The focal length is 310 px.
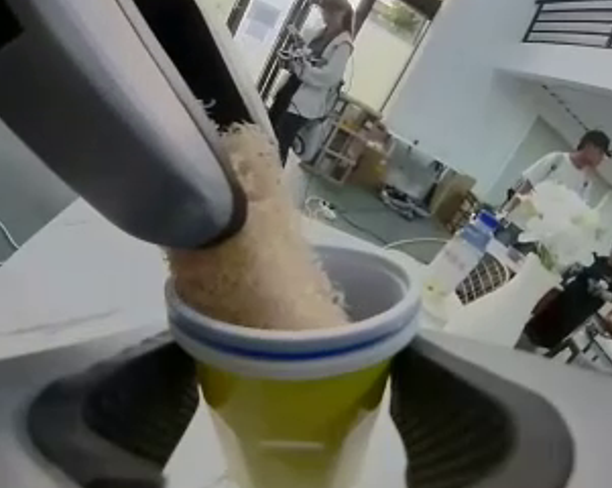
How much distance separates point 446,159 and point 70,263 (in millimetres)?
4838

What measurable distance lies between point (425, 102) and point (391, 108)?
0.515 m

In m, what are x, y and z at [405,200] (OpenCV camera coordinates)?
(1.327, -0.551, 3.942)

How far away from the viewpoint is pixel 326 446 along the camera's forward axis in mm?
85

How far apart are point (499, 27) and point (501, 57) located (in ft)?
1.457

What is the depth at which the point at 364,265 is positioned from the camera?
9.9cm

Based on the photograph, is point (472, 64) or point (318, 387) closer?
point (318, 387)

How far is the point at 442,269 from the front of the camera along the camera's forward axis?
559mm

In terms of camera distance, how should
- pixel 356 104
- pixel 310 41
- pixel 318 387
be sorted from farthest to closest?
pixel 356 104, pixel 310 41, pixel 318 387

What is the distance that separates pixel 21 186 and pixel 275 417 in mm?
2143

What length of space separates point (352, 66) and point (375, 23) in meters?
0.695

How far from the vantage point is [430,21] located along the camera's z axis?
340.1 cm

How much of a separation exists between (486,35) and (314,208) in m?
3.612

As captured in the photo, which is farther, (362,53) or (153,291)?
(362,53)

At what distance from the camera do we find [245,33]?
11.738 feet

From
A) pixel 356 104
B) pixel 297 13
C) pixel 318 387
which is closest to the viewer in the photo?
pixel 318 387

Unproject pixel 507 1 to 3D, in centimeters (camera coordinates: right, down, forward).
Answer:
(292.4, -323.7, 298.1)

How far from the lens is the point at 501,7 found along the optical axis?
3.039m

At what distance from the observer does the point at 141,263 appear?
1.082 ft

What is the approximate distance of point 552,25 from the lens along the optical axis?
2.781 m

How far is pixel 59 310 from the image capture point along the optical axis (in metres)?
0.235

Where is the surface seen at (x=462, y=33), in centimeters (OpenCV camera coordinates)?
(221.4, -277.8, 329.3)

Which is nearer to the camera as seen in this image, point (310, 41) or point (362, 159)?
point (310, 41)
